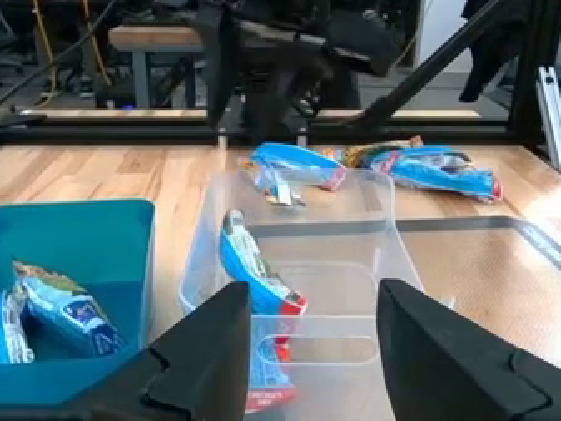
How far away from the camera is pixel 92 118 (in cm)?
80.8

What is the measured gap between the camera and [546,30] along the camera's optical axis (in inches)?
27.88

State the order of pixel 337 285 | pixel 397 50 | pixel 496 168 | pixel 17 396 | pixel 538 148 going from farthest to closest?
pixel 538 148, pixel 496 168, pixel 337 285, pixel 397 50, pixel 17 396

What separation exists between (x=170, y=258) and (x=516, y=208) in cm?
35.9

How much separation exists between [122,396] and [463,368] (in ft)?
0.139

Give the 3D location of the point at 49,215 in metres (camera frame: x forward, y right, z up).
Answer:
(0.398, -0.173, -0.004)

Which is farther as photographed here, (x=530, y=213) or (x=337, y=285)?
(x=530, y=213)

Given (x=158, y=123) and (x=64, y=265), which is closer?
(x=64, y=265)

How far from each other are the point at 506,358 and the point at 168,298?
36.0 centimetres

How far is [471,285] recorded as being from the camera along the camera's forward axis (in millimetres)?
433

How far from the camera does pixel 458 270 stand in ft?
1.493

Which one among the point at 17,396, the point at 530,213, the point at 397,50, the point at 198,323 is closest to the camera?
the point at 198,323

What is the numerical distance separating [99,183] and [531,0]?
0.598 m

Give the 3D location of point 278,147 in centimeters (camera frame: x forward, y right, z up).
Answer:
(66.7, -0.3, 7.8)

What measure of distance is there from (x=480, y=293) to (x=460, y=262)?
0.166 ft

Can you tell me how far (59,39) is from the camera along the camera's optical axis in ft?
11.440

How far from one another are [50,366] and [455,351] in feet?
0.709

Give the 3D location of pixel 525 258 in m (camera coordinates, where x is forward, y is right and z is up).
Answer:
(0.474, 0.213, -0.042)

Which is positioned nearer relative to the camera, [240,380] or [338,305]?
[240,380]

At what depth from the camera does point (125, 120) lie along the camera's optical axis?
0.804 metres

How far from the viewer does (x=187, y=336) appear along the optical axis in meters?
0.078

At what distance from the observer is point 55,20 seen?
3.427 metres

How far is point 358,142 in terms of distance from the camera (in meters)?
0.774
